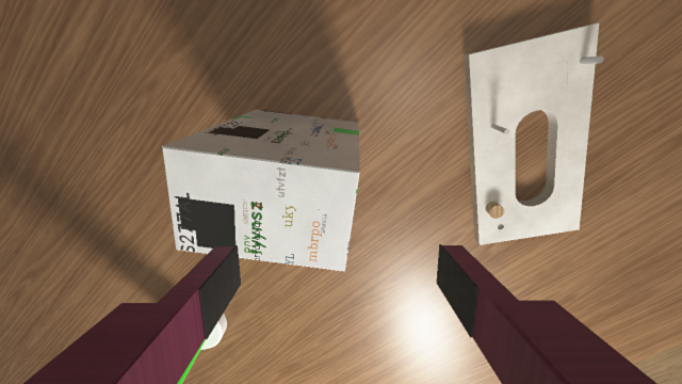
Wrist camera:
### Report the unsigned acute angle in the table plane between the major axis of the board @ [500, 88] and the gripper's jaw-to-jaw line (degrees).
around 77 degrees

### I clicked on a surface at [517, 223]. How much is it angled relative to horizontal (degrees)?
around 0 degrees

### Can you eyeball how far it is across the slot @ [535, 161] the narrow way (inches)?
around 1.6 in

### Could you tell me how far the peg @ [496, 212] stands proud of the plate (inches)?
around 0.4 in

